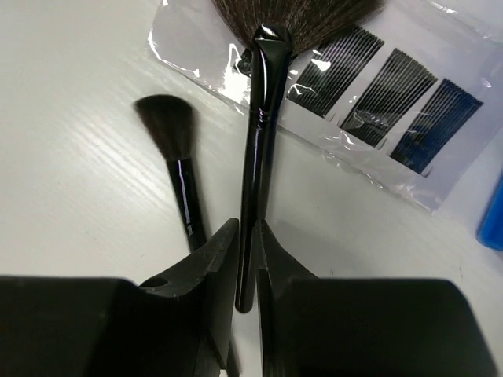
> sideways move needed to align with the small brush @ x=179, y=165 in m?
left: 0.034 metres
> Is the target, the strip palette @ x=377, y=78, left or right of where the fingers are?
right
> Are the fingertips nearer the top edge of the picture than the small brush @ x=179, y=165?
no
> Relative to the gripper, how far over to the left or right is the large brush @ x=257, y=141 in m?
right: 0.005 metres
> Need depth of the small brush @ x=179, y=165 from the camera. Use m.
around 0.156 metres
